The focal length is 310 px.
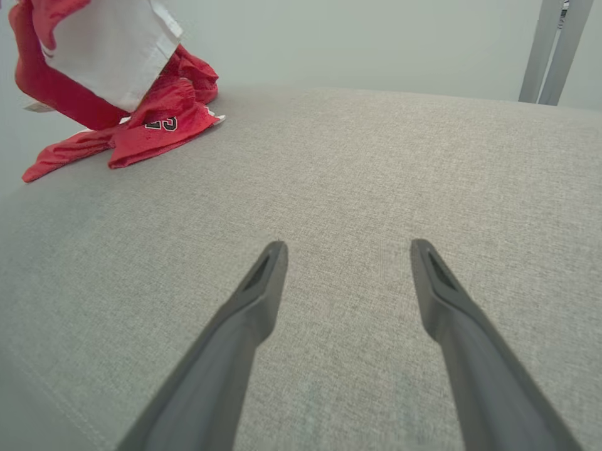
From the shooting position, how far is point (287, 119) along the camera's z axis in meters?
0.39

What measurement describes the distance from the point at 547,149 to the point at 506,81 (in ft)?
1.44

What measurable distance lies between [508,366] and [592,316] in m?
0.14

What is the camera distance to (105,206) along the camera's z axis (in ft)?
1.10

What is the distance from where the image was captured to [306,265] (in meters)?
0.22

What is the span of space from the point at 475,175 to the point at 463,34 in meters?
0.50

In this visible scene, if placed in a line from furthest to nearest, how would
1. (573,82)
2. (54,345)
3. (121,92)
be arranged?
(573,82) > (121,92) > (54,345)

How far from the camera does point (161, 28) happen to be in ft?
1.17

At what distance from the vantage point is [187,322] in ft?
0.71

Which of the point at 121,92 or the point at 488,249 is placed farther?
the point at 121,92

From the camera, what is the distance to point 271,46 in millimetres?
815

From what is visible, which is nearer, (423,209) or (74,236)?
(423,209)

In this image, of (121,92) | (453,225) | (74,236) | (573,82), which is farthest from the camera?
(573,82)

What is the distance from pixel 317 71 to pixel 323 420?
31.75 inches

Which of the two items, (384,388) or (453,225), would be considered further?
(453,225)

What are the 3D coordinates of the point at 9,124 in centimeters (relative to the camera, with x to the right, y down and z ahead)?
(-59.9, -20.8, 67.8)

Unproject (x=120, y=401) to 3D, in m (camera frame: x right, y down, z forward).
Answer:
(-0.112, 0.110, 0.203)

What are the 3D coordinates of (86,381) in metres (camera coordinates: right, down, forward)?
(-0.143, 0.105, 0.220)

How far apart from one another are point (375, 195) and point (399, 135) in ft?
0.34

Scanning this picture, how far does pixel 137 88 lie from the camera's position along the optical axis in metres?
0.37

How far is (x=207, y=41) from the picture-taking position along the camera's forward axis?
91.6cm

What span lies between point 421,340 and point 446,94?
657mm

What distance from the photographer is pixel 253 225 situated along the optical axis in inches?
10.21
